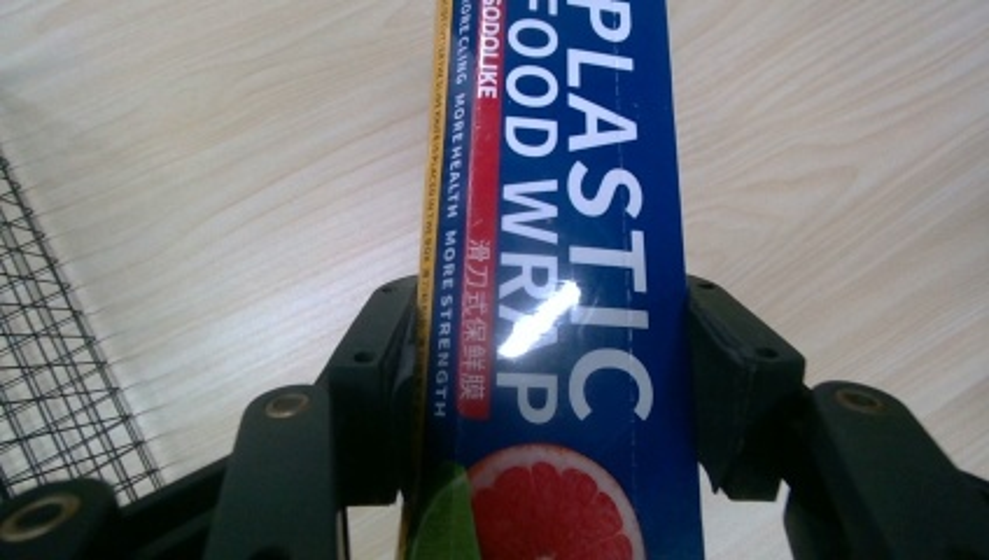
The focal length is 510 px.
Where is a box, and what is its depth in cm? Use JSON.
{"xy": [558, 477], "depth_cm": 7.9}
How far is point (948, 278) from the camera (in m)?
0.272
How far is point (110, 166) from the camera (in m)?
0.239
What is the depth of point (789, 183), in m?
0.269
